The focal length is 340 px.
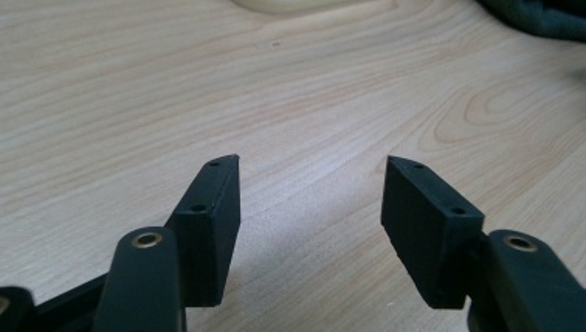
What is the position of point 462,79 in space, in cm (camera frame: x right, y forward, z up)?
(11.2, 22.5, 5.7)

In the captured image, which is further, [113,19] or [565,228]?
[113,19]

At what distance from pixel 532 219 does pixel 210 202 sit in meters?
0.156

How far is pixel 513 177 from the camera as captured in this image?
174mm

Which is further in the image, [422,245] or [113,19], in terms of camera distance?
[113,19]

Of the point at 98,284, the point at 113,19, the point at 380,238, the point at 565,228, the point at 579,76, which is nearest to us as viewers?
the point at 98,284

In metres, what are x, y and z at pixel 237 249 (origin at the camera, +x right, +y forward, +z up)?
(-0.020, 0.124, -0.031)

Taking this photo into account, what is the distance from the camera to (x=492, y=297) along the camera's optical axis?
6.4 cm

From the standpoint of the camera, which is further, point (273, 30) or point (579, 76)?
point (579, 76)

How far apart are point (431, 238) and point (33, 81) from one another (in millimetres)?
186

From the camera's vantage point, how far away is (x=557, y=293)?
54mm

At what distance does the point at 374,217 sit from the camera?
0.144 meters

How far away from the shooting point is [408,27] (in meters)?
0.260

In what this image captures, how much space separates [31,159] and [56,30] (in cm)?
9.6

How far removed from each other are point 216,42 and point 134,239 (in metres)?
0.166

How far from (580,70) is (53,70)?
0.355 metres

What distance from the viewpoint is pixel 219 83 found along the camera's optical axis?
0.181 meters

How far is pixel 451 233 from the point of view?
71mm

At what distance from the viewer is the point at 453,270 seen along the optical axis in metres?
0.074

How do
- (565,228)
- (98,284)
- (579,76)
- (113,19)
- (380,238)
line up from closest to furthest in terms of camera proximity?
(98,284) → (380,238) → (565,228) → (113,19) → (579,76)

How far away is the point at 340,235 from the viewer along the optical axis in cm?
13.6

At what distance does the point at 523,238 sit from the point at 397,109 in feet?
0.439

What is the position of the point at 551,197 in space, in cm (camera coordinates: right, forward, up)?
(12.8, 17.0, -1.6)
